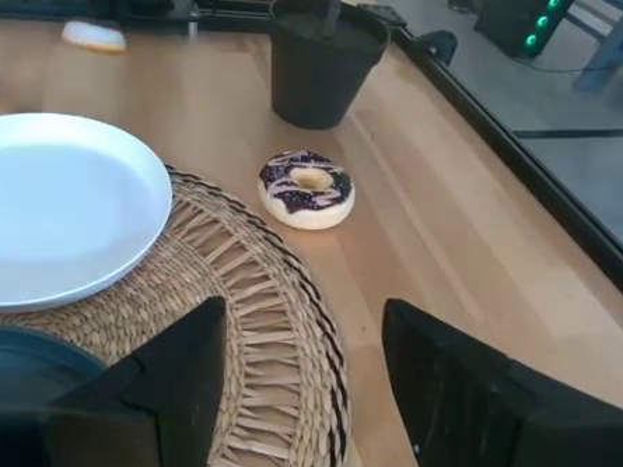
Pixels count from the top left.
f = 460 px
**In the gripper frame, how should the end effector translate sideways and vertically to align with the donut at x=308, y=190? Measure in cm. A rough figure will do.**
2 centimeters to the right, 3 centimeters down.

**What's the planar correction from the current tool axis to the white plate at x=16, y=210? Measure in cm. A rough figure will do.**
19 centimeters to the left, 3 centimeters down.

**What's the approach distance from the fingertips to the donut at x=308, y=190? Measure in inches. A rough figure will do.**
Approximately 11 inches.

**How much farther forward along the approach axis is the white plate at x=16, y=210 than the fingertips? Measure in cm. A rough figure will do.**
Approximately 23 centimeters.

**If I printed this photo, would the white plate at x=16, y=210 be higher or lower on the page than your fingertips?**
Higher.

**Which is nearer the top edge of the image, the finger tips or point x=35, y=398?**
The finger tips.

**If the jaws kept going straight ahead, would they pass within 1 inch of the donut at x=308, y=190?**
no

